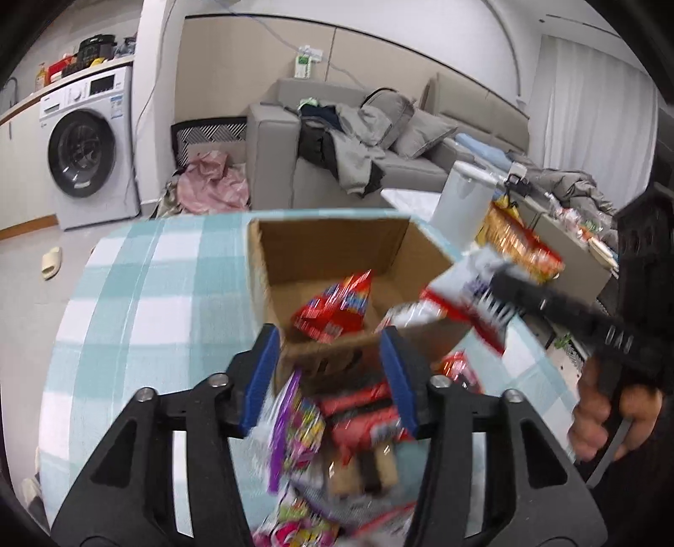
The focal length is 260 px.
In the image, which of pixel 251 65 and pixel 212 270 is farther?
pixel 251 65

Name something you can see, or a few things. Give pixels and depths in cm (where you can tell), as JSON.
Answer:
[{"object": "washing machine", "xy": [84, 147]}, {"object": "grey sofa", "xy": [274, 154], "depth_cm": 129.2}, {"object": "red snack packet", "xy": [337, 307], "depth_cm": 30.8}, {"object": "teal checked cloth", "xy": [148, 295], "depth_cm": 34.7}, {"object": "open cardboard box", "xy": [337, 248], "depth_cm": 38.4}]

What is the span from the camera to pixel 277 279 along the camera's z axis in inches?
15.37

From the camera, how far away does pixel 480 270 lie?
0.188 meters

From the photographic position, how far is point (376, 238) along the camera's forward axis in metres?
0.395

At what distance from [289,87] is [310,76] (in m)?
0.261

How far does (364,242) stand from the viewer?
393 mm

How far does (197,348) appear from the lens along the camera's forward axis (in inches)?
11.89

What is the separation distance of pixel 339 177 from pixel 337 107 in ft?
2.480

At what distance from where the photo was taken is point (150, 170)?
4.510ft

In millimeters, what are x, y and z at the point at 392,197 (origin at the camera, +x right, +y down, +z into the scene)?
(284, -305, 1133)

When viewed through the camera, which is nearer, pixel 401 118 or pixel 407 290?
pixel 407 290

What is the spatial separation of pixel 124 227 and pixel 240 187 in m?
1.420

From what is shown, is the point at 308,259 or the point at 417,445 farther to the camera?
the point at 308,259

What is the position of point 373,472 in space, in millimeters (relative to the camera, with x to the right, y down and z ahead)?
(44, 210, 196)

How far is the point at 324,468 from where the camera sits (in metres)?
0.204

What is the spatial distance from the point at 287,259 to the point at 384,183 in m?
1.429

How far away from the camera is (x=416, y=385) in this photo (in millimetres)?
77
